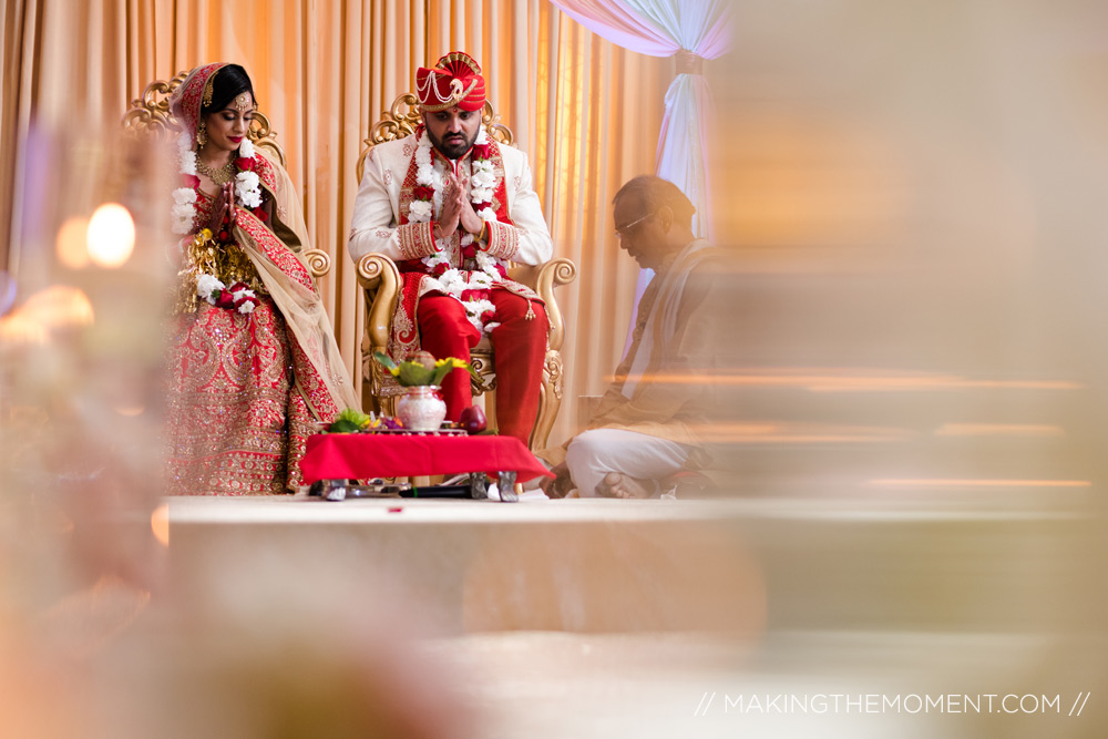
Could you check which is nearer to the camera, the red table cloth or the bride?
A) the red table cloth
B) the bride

A) the red table cloth

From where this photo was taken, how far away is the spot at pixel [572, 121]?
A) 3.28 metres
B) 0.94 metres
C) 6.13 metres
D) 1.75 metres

C) 6.13 metres

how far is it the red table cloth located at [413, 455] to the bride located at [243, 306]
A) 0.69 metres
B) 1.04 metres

B) 1.04 metres

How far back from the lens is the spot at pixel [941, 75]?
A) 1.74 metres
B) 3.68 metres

A) 1.74 metres

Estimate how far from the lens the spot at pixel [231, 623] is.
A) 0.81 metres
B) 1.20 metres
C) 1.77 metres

C) 1.77 metres

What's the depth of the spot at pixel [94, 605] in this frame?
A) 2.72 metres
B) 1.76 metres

B) 1.76 metres

